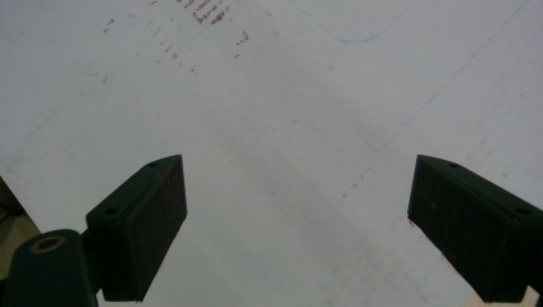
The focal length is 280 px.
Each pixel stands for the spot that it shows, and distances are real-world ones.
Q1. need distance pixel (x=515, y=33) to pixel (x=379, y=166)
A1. 18.1 centimetres

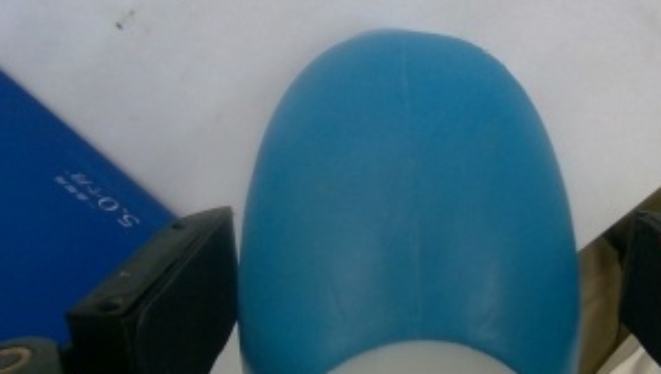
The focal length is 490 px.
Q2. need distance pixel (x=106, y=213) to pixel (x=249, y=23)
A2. 9.4 centimetres

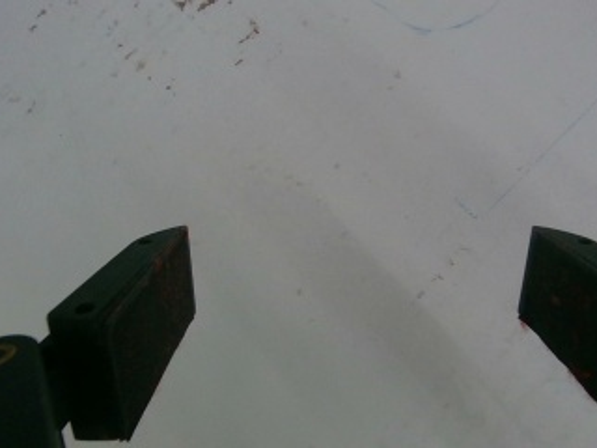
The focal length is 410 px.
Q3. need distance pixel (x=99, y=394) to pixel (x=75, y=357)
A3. 0.8 centimetres

